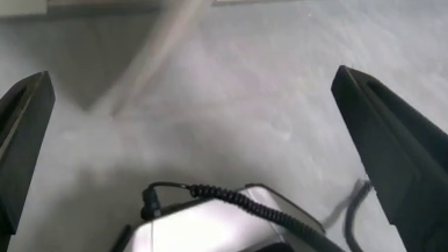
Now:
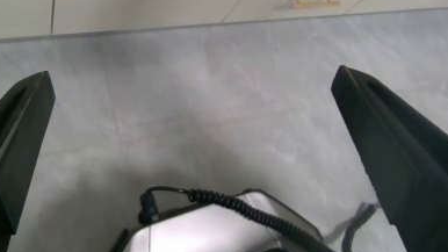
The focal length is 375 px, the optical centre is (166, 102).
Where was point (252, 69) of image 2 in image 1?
[248, 49]
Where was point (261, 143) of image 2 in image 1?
[257, 121]
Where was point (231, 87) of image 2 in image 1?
[227, 67]
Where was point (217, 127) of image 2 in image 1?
[213, 105]
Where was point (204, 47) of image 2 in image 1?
[200, 27]
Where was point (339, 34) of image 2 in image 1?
[335, 15]
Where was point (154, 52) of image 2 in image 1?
[150, 33]
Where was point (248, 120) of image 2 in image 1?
[244, 98]
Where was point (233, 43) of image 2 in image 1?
[229, 24]
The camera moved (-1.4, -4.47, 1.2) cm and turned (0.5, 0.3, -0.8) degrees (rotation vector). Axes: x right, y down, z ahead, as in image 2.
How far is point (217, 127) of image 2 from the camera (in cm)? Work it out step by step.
In image 1: (213, 105)
Lens distortion: small
Without the rotation = (213, 105) rotated by (-0.5, -0.3, 0.8) degrees = (211, 109)
Parallax in y = 109 - 127 = -18 px
Pixels from centre = 109 - 102 = 7 px
Depth = (focal length × move down - pixels from centre × move ahead) / parallax = (375 × (-4.47) - 7 × 1.2) / (-18) = (-1676.25 - 8.4) / (-18) = -1684.65 / (-18) = 93.6 cm
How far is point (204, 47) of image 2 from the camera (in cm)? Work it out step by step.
In image 1: (200, 27)
Lens distortion: small
Without the rotation = (200, 27) rotated by (-0.5, -0.3, 0.8) degrees = (199, 31)
Parallax in y = 31 - 47 = -16 px
Pixels from centre = 31 - 102 = -71 px
Depth = (focal length × move down - pixels from centre × move ahead) / parallax = (375 × (-4.47) - (-71) × 1.2) / (-16) = (-1676.25 - (-85.2)) / (-16) = -1591.05 / (-16) = 99.4 cm
